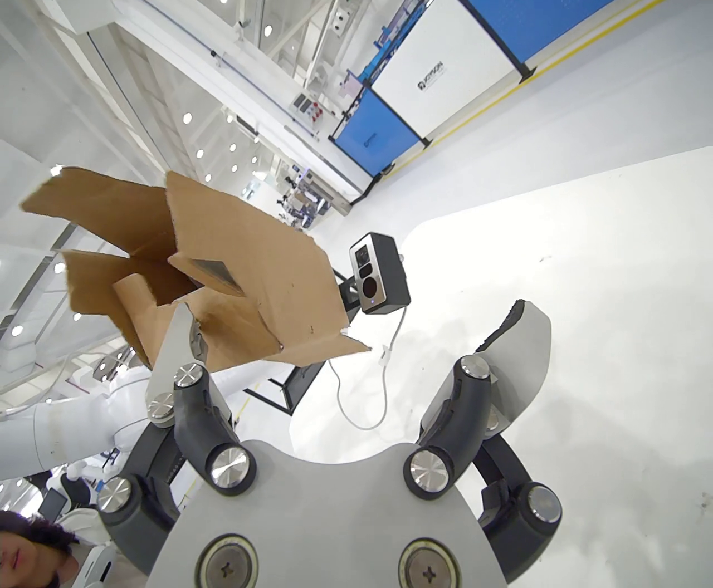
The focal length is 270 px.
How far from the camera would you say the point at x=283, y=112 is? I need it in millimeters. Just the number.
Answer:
3435
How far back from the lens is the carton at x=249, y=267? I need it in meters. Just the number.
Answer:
0.128
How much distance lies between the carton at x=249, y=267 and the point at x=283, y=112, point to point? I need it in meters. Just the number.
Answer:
4.067
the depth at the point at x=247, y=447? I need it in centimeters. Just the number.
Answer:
6.4
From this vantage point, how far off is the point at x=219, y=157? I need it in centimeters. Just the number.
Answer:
519.9
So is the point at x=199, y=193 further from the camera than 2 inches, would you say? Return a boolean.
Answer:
true
